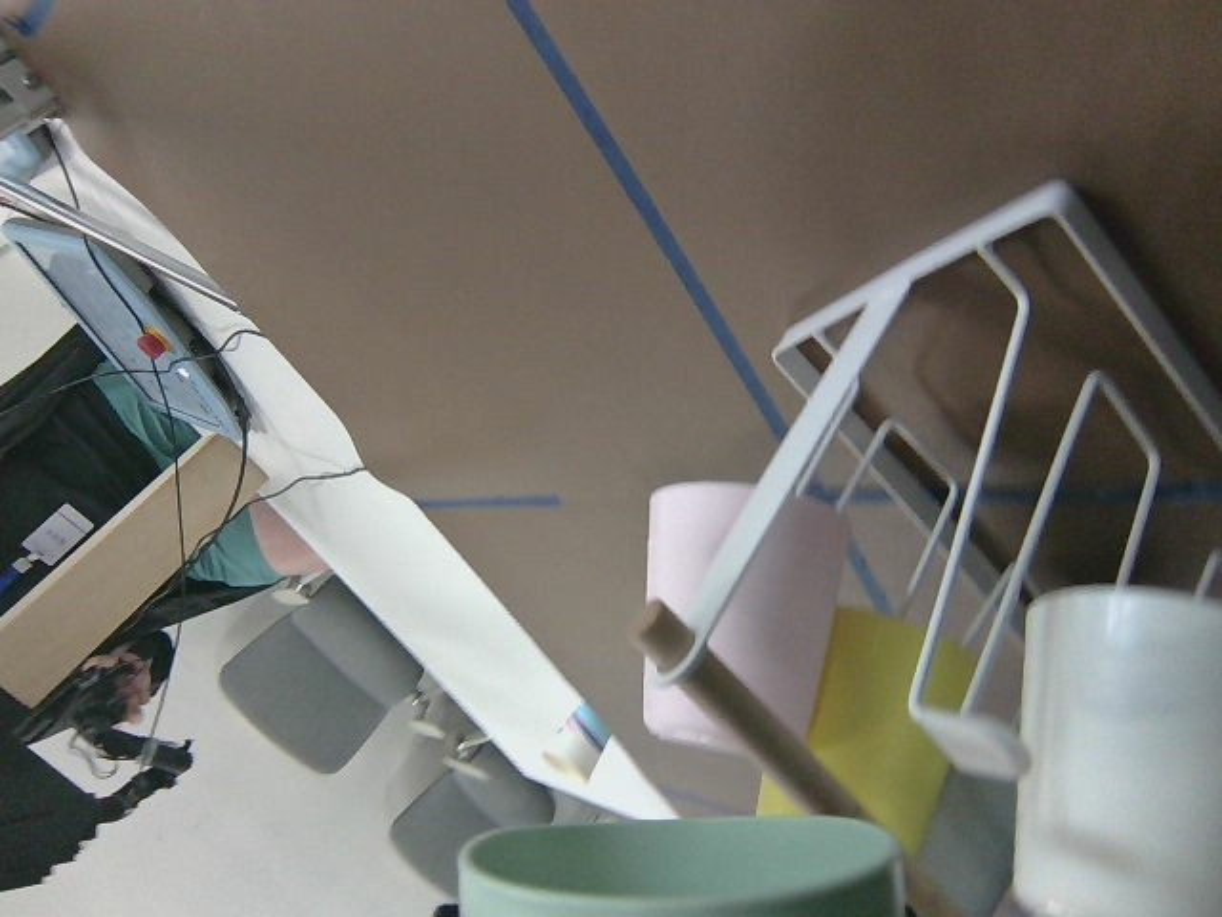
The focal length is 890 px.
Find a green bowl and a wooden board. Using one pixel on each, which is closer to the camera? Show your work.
Green bowl: pixel (701, 868), depth ≈ 17.6 cm
Wooden board: pixel (90, 593), depth ≈ 111.6 cm
Compare the depths: 17.6 < 111.6
Closer: green bowl
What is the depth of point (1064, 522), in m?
0.36
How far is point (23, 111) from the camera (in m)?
0.55
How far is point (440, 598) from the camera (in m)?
1.22
